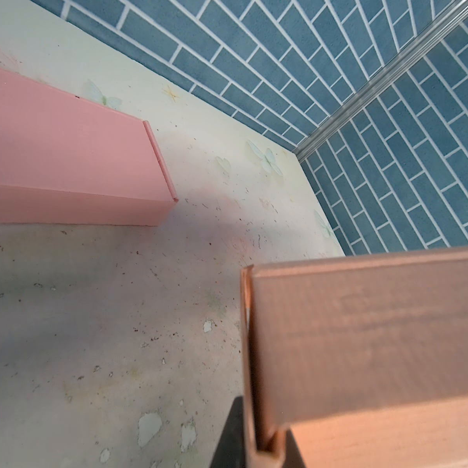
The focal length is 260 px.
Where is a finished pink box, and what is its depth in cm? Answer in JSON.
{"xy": [54, 158], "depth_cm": 19.8}
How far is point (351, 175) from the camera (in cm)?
78.7
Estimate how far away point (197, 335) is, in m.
0.270
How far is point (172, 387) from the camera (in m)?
0.228
